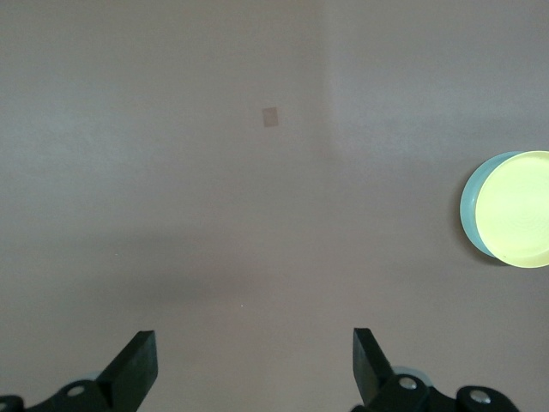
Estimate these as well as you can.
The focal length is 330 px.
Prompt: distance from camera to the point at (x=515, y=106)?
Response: ~21.0 inches

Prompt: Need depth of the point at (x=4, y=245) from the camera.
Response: ~21.9 inches

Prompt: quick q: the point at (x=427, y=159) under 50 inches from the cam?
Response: Yes

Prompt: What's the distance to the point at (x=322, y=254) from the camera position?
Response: ~22.0 inches

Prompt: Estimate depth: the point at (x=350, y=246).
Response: ~22.0 inches

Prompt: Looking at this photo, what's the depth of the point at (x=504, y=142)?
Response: ~21.3 inches

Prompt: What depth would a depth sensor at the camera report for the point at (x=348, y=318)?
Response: ~22.5 inches

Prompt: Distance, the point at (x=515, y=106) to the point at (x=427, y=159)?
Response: ~6.4 inches

